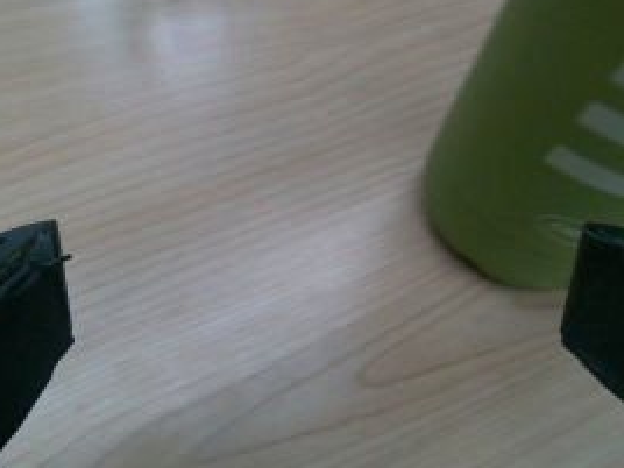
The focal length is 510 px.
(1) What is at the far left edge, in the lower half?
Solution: It is a dark gripper finger.
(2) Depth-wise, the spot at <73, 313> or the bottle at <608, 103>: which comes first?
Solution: The bottle at <608, 103>
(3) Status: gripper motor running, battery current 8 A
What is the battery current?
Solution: 8 A
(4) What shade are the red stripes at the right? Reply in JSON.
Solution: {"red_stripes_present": false, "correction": "The stripes at the right are whitish, not red."}
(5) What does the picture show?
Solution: A green container with pale stripes stands on a light wood-grain surface, with dark gripper fingers at both sides.
